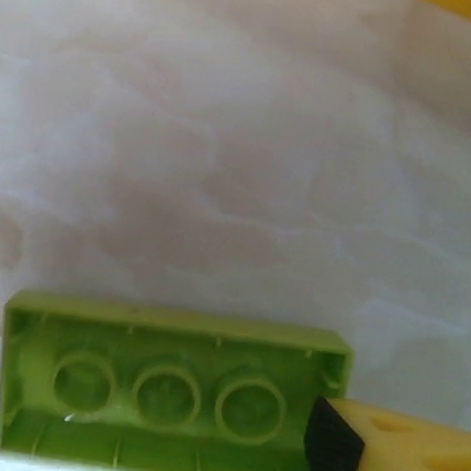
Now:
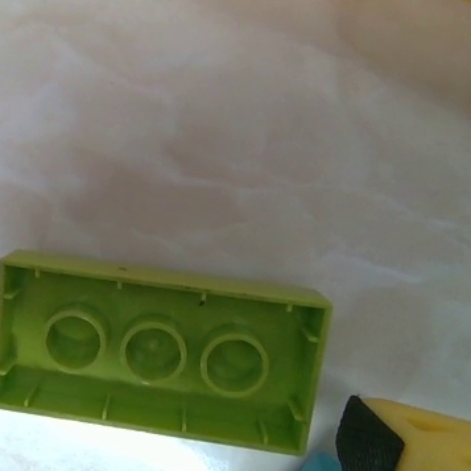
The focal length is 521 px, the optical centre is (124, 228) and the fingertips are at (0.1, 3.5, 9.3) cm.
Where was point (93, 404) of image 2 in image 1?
[103, 448]
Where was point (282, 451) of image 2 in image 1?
out of view
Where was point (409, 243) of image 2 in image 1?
[457, 294]
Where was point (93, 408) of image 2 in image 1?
[103, 452]
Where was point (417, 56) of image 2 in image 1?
out of view
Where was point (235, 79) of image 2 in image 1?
[282, 116]
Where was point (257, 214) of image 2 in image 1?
[298, 256]
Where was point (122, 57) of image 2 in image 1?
[164, 88]
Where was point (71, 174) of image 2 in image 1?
[106, 206]
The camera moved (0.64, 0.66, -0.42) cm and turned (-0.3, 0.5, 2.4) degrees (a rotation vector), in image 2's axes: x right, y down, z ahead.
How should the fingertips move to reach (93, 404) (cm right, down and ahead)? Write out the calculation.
Same point in image 1: (103, 448)
Lens distortion: small
Without the rotation = (103, 448) rotated by (0.3, -0.5, -2.4) degrees = (108, 446)
Shift in y = 446 − 404 = 42 px
Pixels from centre = 446 − 228 = 218 px
Depth = (focal length × move down − pixels from centre × move ahead) / shift = (521 × 0.66 − 218 × (-0.42)) / 42 = (343.86 − (-91.56)) / 42 = 435.42 / 42 = 10.4 cm
Right of the camera = (x − centre x) × depth / focal length = (93 − 124) × 10.4 / 521 = -0.6 cm
Down from the camera = (y − centre y) × depth / focal length = (404 − 228) × 10.4 / 521 = 3.5 cm
From the fingertips = (right, down, depth) − fingertips = (-0.6, 3.5, 10.4) − (0.1, 3.5, 9.3) = (-0.7, 0.0, 1.1) cm
Between the fingers? maybe
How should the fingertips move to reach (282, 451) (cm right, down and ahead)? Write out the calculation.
Same point in image 1: out of view, so can't triangulate
Depth ≈ 10.6 cm
Right of the camera = (x − centre x) × depth / focal length = (282 − 124) × 10.6 / 521 = 3.2 cm
Down from the camera = (y − centre y) × depth / focal length = (451 − 228) × 10.6 / 521 = 4.5 cm
From the fingertips = (right, down, depth) − fingertips = (3.2, 4.5, 10.6) − (0.1, 3.5, 9.3) = (3.1, 1.0, 1.3) cm
Between the fingers? maybe
